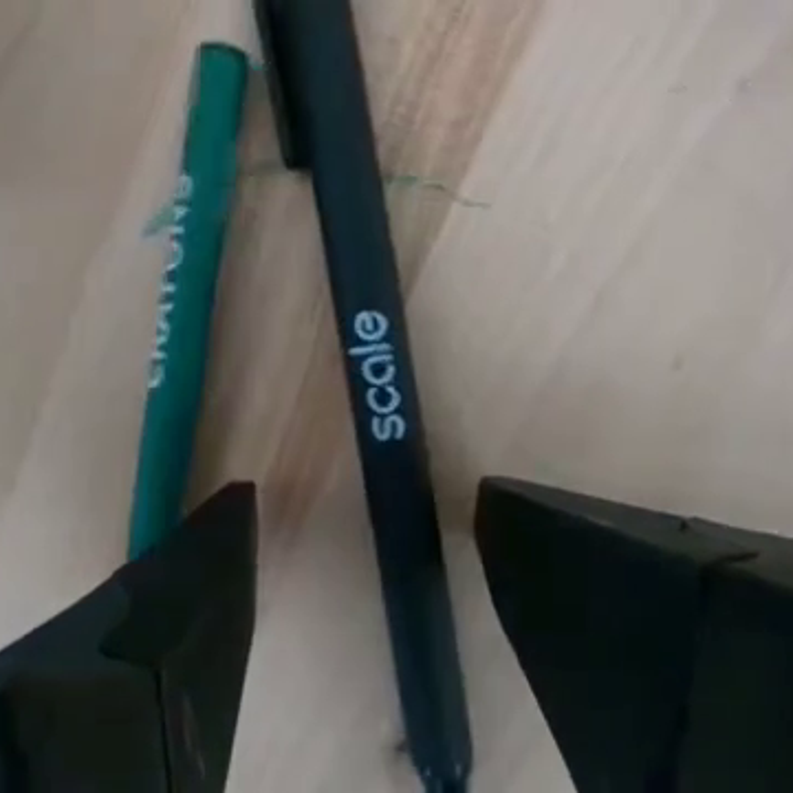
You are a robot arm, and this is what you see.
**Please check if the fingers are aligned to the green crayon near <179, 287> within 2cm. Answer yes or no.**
no

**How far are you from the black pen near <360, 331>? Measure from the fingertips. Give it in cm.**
approximately 2.9cm

